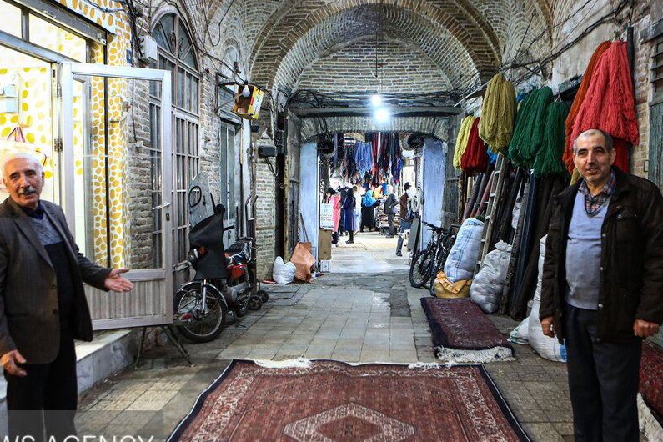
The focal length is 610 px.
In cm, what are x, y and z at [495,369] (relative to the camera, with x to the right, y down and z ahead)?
(137, 124, 507)

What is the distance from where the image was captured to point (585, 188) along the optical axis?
3058 millimetres

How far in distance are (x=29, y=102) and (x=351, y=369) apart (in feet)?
11.5

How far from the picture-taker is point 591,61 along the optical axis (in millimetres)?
5819

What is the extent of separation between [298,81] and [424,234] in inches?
186

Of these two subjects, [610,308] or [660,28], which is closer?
[610,308]

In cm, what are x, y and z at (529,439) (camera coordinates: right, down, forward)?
(115, 128, 354)

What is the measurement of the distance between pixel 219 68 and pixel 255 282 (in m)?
3.00

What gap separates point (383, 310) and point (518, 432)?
4.55 m

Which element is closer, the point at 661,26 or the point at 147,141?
the point at 661,26

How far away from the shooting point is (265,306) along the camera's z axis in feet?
27.7

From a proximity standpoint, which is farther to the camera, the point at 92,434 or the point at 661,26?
the point at 661,26

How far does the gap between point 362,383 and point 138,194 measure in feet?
9.13

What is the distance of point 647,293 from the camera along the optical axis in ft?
9.09

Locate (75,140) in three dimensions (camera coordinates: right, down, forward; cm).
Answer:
(-218, -68, 524)

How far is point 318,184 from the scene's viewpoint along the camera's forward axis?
1465cm

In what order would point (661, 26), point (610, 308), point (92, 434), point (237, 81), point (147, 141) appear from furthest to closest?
1. point (237, 81)
2. point (147, 141)
3. point (661, 26)
4. point (92, 434)
5. point (610, 308)

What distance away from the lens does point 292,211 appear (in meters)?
12.9

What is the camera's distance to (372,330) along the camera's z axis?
22.5 feet

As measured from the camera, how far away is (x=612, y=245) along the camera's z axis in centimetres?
283

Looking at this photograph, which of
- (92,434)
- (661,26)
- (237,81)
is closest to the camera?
(92,434)

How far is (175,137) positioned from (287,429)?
3.65m

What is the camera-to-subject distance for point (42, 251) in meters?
2.83
